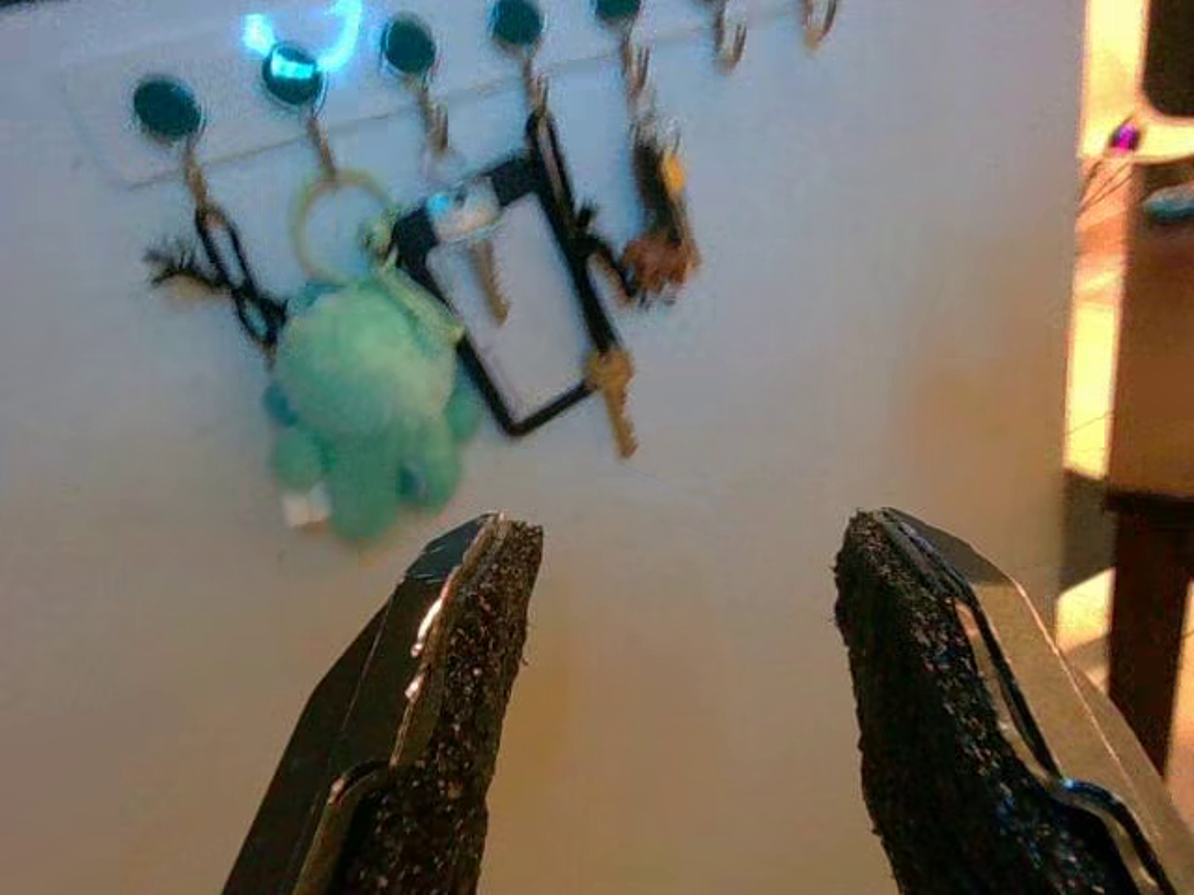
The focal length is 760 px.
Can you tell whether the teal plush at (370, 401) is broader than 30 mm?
Yes
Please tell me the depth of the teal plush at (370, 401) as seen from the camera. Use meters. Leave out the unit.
0.30
